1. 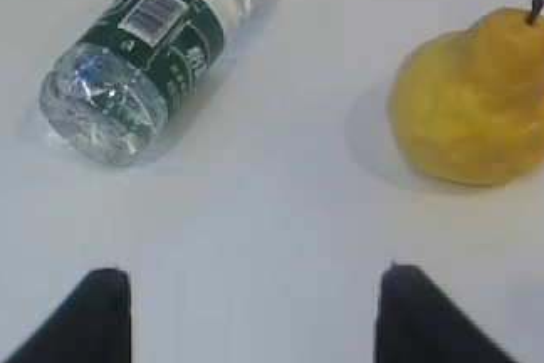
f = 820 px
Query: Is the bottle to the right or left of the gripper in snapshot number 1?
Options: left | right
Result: left
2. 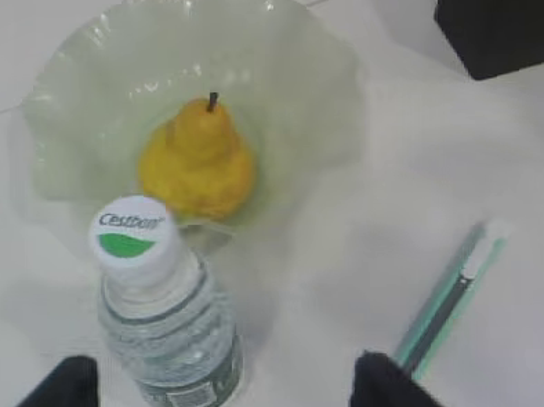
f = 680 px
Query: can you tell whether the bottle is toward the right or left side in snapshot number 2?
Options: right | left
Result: left
